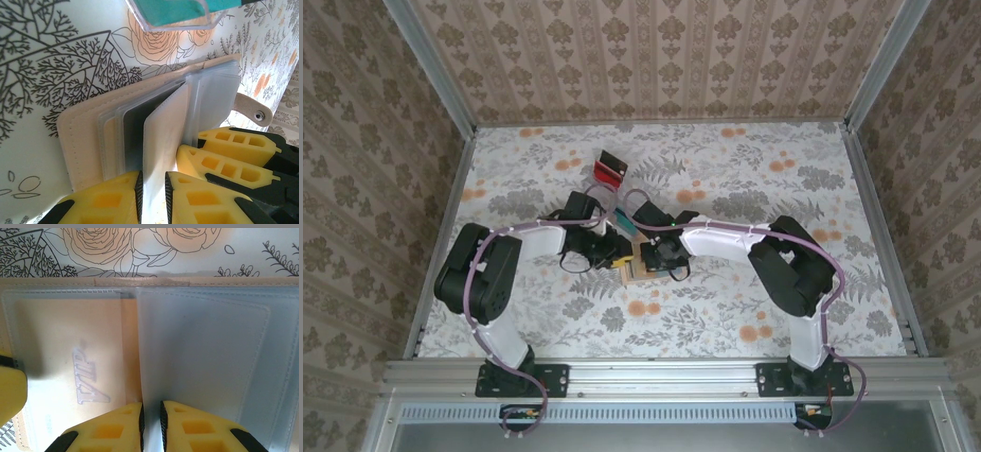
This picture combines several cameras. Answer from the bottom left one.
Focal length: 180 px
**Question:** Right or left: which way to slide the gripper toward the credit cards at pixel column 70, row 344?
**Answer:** left

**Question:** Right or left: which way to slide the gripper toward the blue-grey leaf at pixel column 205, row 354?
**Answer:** right

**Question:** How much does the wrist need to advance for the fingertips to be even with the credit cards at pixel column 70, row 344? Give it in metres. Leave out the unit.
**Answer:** 0.006

